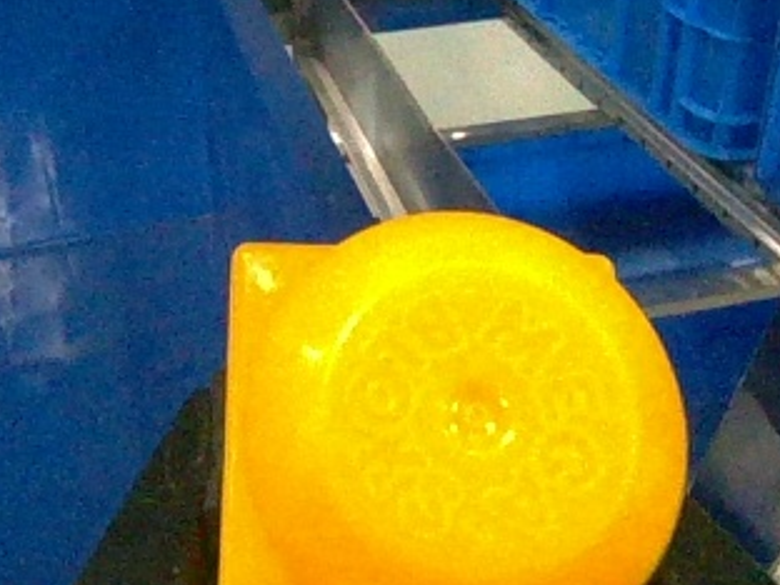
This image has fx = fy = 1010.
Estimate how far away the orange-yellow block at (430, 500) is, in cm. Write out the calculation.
Physical span ≈ 3.1 cm
Edges: (223, 490), (677, 512)
Span in the image = √((677 − 223)² + (512 − 490)²) = 455 px
Distance = focal length × physical span / span in the image = 1010 × 3.1 / 455 = 6.9 cm
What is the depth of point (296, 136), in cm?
34.6
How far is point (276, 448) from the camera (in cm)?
6.7
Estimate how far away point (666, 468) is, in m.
0.07
